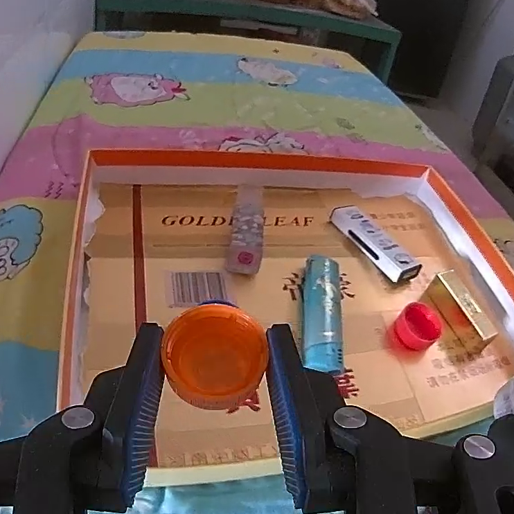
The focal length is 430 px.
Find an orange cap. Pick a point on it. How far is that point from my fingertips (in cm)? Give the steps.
Where the fingertips would meet: pixel (217, 336), depth ≈ 13.1 cm
Orange cap: pixel (212, 349), depth ≈ 12.3 cm
Ahead = object depth − fingertip depth = 12.3 − 13.1 = -0.8 cm
Right of the fingertips ≈ -0.2 cm
Down from the fingertips ≈ 0.2 cm
Distance = √(ahead² + right² + down²) = √((-0.8)² + (-0.2)² + 0.2²) = 0.8 cm
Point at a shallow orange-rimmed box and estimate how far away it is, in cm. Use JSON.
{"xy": [439, 390], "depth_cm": 21.8}
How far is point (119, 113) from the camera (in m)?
0.425
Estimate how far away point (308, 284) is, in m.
0.253
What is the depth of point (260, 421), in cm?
19.6
